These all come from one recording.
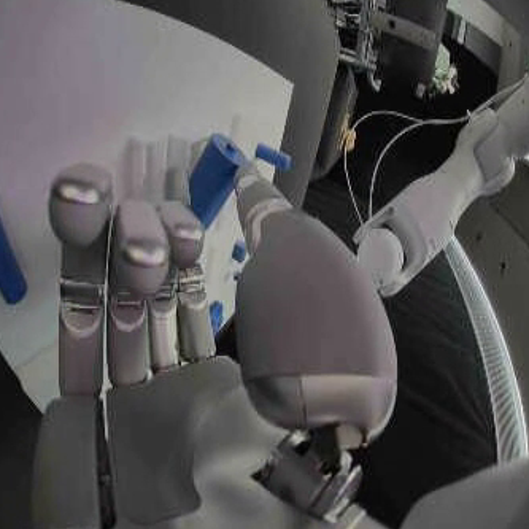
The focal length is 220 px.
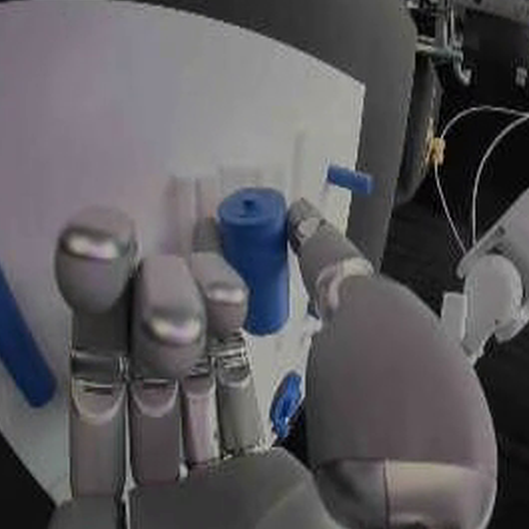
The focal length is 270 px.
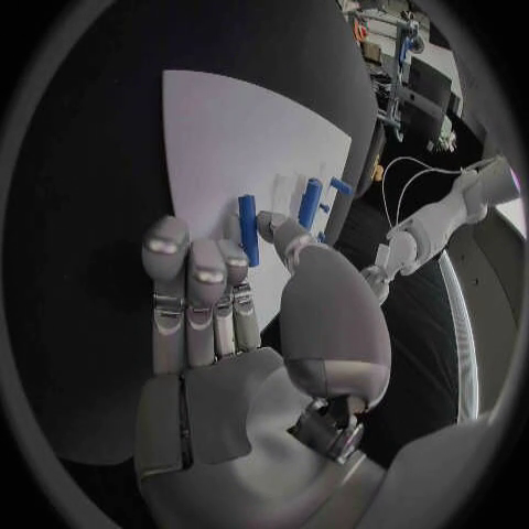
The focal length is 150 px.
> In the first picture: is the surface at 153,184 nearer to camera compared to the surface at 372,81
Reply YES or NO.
YES.
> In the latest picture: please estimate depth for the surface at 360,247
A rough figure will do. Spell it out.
Fifty-four inches.
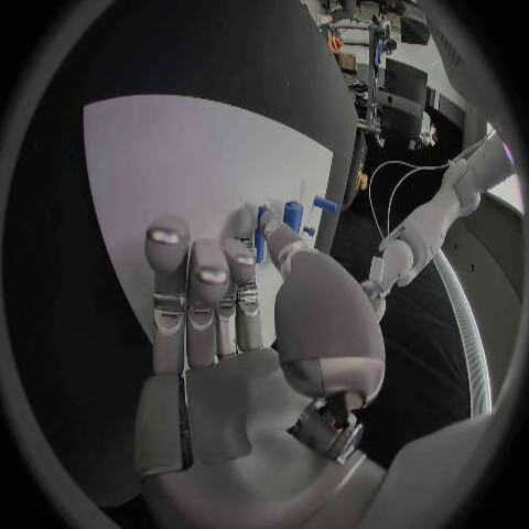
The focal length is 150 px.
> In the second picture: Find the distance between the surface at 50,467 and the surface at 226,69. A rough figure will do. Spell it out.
Eight inches.
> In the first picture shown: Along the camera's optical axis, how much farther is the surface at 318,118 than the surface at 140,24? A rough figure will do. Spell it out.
Eighteen inches.
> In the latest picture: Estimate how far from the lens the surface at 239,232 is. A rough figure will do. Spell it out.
Six inches.
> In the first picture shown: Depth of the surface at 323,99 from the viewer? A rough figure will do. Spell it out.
Twenty inches.
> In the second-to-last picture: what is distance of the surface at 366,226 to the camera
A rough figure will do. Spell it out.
Sixty-six inches.
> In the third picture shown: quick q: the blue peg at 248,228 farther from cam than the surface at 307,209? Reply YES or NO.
NO.
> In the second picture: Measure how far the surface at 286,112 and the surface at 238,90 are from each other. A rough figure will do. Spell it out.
Two inches.
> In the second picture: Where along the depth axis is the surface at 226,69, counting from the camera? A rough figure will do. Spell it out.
Five inches.
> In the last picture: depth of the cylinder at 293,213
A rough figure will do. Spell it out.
Six inches.
